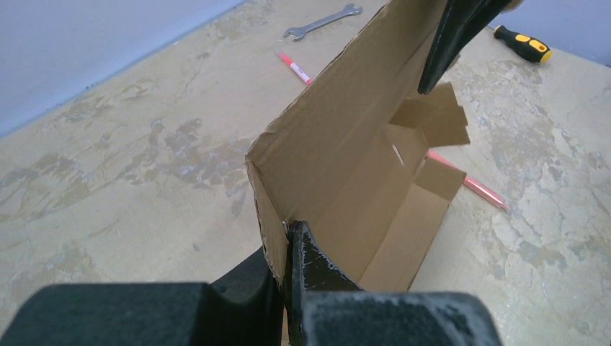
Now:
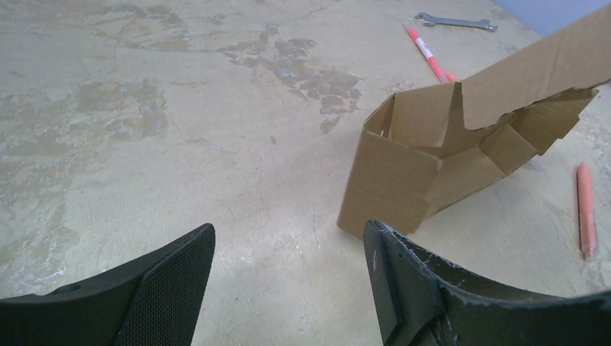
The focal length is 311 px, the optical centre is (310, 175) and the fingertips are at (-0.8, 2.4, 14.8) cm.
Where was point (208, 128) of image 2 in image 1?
[138, 266]
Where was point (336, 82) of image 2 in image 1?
[231, 155]
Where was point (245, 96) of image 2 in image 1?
[158, 215]
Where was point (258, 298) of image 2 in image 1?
out of view
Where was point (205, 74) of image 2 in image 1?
[115, 210]
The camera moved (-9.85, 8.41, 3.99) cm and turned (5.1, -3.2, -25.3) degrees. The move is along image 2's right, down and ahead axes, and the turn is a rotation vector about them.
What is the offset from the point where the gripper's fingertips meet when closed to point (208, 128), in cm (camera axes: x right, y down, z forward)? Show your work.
Same point in image 1: (138, 266)
Lens distortion: small
Without the rotation = (138, 266) rotated by (-5.1, 3.2, 25.3) degrees = (129, 214)
Shift in y = 214 - 128 = 86 px
Pixels from centre = 214 - 175 = 39 px
Depth = (focal length · move down - pixels from centre · move ahead) / shift = (311 · 8.41 - 39 · 3.99) / 86 = (2615.51 - 155.61) / 86 = 2459.9 / 86 = 28.6 cm
Right of the camera = (x - centre x) · depth / focal length = (208 - 310) · 28.6 / 311 = -9.4 cm
Down from the camera = (y - centre y) · depth / focal length = (128 - 175) · 28.6 / 311 = -4.3 cm
From the fingertips = (right, down, depth) - fingertips = (-9.4, -4.3, 28.6) - (-0.8, 2.4, 14.8) = (-8.6, -6.7, 13.8) cm
Between the fingers? no
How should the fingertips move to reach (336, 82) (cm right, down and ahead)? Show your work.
Same point in image 1: (231, 155)
Lens distortion: small
Without the rotation = (231, 155) rotated by (-5.1, 3.2, 25.3) degrees = (259, 154)
Shift in x = 259 - 336 = -77 px
Pixels from centre = 259 - 310 = -51 px
Depth = (focal length · move right - pixels from centre · move ahead) / shift = (311 · (-9.85) - (-51) · 3.99) / (-77) = (-3063.35 - (-203.49)) / (-77) = -2859.86 / (-77) = 37.1 cm
Right of the camera = (x - centre x) · depth / focal length = (336 - 310) · 37.1 / 311 = 3.1 cm
Down from the camera = (y - centre y) · depth / focal length = (82 - 175) · 37.1 / 311 = -11.1 cm
From the fingertips = (right, down, depth) - fingertips = (3.1, -11.1, 37.1) - (-0.8, 2.4, 14.8) = (3.9, -13.5, 22.3) cm
Between the fingers? no
